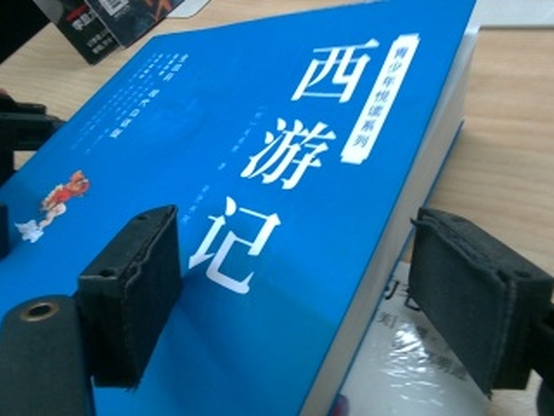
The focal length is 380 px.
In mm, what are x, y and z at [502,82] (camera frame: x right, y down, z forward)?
(96, -53, 162)

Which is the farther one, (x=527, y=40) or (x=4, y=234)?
(x=527, y=40)

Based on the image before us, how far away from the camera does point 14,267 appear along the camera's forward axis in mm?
128

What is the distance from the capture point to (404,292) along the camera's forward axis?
0.116m

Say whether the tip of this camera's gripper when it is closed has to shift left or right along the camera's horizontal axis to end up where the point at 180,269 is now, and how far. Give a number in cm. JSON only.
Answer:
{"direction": "left", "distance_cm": 2.8}

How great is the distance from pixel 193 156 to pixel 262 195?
37mm

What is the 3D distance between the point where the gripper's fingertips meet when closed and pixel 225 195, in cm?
2.3

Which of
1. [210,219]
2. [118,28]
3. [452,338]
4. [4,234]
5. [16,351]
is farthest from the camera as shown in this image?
[118,28]

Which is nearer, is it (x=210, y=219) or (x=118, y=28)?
(x=210, y=219)

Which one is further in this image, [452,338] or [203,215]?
[203,215]

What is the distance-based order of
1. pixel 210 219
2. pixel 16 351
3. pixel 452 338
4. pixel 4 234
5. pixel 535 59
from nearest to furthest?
pixel 16 351, pixel 452 338, pixel 210 219, pixel 4 234, pixel 535 59

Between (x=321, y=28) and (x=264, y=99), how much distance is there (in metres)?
0.034

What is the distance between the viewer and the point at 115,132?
0.163m

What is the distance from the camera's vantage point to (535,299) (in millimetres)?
63

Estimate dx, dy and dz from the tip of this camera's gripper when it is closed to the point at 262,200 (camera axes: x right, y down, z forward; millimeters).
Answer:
(-9, -9, -5)

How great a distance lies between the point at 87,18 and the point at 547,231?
1.176 feet

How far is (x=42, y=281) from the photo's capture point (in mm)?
105

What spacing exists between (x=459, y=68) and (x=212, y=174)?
3.26 inches

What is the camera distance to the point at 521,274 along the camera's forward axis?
0.064m

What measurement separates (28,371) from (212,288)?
0.042m

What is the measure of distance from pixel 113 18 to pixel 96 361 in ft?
1.100

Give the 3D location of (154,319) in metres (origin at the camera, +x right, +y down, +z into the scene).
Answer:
(-0.024, 0.022, 0.072)

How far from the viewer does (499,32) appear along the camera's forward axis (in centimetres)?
17.8

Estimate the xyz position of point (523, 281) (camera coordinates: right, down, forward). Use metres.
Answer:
(0.040, 0.012, 0.062)

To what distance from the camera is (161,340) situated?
3.20 inches

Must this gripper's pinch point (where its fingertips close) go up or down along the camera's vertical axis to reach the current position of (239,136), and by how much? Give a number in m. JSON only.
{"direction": "up", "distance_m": 0.031}

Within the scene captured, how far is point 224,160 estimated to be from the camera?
124 mm
